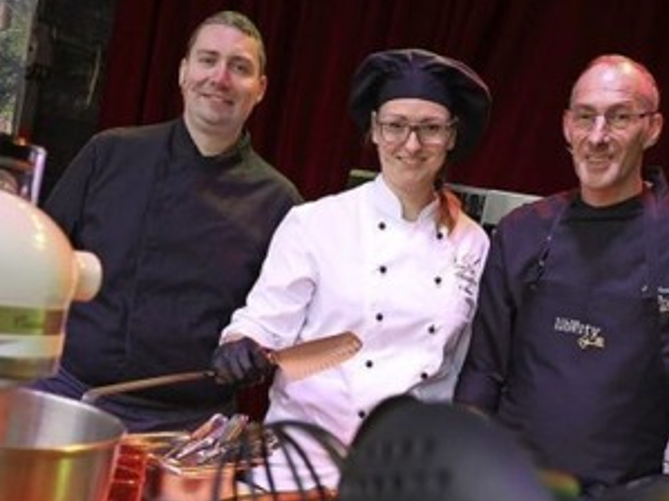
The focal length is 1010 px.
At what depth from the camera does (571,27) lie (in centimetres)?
298

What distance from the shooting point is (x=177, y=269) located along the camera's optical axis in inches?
85.3

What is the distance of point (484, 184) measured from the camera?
10.4 ft

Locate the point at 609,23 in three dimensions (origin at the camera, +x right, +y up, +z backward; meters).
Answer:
(0.79, 0.65, -2.93)

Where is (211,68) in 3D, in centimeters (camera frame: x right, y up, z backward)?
(-26, 38, -213)

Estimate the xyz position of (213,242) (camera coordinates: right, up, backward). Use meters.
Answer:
(-0.26, 0.02, -2.17)

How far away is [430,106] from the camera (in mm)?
1880

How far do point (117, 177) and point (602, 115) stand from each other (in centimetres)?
107

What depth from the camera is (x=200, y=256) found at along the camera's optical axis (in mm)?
2169

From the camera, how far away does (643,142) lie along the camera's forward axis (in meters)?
1.86

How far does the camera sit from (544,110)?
3.03 metres

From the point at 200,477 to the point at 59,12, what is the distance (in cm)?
314

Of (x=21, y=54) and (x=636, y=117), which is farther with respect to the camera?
(x=21, y=54)

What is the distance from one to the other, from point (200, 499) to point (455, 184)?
2166 millimetres

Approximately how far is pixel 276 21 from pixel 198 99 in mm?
1543

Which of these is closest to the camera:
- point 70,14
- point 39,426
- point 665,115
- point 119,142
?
point 39,426

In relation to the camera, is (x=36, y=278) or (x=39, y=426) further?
(x=39, y=426)

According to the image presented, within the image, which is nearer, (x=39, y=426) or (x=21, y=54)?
(x=39, y=426)

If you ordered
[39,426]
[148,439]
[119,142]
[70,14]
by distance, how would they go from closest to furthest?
1. [39,426]
2. [148,439]
3. [119,142]
4. [70,14]

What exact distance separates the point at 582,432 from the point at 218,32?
1.10 m

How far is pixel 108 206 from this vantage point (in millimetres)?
2261

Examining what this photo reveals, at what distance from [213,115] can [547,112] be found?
4.10ft

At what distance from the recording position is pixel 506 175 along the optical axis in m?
3.09
